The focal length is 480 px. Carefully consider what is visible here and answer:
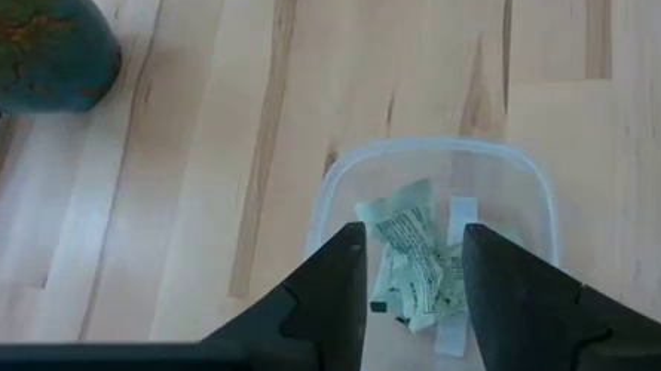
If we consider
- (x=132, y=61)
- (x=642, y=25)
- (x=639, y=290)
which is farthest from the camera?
(x=132, y=61)

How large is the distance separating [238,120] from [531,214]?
0.162m

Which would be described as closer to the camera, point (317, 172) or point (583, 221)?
point (583, 221)

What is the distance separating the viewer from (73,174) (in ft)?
1.035

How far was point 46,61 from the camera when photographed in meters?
0.269

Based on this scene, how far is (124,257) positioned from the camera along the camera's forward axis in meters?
0.279

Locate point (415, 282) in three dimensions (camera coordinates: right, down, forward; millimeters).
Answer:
(34, 38, 189)

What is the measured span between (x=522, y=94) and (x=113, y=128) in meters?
0.244

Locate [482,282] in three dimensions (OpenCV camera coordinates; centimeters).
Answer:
(2.9, 1.8, 9.0)

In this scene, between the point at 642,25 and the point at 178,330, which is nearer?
the point at 642,25

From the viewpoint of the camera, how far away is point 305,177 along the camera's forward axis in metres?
0.243

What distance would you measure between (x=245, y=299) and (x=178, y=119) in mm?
117

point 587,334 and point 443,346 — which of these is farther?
point 443,346

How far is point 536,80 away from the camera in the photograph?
204 millimetres

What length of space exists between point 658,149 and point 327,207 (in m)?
0.144

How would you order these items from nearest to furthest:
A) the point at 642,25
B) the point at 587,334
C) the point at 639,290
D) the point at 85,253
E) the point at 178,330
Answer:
the point at 587,334
the point at 639,290
the point at 642,25
the point at 178,330
the point at 85,253

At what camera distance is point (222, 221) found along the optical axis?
0.845 ft

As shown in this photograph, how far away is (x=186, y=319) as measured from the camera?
9.88 inches

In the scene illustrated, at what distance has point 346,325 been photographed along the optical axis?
7.5 cm

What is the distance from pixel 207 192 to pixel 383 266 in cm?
11.7

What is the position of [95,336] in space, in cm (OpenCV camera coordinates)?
(-12.5, 8.1, 27.3)

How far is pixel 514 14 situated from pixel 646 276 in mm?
128

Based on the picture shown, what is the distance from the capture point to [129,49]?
0.325 m
